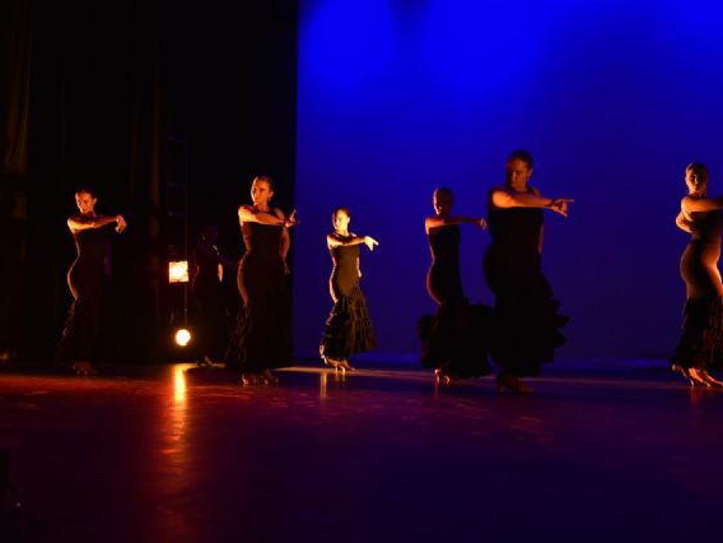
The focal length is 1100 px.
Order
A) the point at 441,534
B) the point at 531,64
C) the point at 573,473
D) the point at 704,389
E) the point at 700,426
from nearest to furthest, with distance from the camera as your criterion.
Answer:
the point at 441,534
the point at 573,473
the point at 700,426
the point at 704,389
the point at 531,64

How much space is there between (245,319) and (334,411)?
1853mm

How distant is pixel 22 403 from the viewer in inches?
251

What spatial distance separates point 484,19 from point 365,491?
8.18 metres

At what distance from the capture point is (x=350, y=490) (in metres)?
3.60

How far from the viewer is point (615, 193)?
10.3 metres

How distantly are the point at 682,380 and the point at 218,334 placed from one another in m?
4.23

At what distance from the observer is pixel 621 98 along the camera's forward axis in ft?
33.9

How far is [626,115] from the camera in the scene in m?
10.3

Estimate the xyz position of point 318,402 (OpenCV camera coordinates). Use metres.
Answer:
(-0.25, 0.76, 6.39)

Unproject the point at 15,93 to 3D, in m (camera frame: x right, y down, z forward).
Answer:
(-3.14, -1.62, 10.00)

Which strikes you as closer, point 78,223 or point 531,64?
point 78,223

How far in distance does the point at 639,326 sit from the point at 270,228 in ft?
14.0

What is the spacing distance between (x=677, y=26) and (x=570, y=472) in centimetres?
723

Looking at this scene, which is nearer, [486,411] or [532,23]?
[486,411]

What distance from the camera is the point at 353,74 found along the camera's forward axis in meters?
11.6

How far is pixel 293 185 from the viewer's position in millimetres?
11312

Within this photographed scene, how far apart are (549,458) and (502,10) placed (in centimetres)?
746

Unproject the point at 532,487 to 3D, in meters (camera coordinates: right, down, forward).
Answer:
(0.57, 0.71, 3.64)

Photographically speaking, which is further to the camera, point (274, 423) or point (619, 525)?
point (274, 423)

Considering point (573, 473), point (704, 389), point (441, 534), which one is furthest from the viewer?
point (704, 389)

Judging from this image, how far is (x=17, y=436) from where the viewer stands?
4901mm

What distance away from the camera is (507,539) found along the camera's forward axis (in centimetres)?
293
